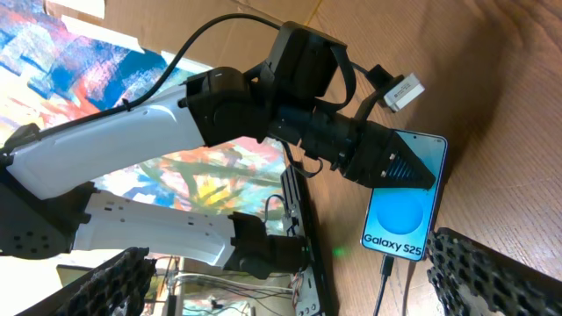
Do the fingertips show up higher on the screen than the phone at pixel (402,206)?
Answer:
no
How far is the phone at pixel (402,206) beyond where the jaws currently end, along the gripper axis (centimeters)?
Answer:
20.3 cm
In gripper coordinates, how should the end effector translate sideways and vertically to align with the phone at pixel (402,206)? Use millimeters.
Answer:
142 mm right / 117 mm down
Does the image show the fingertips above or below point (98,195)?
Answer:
below
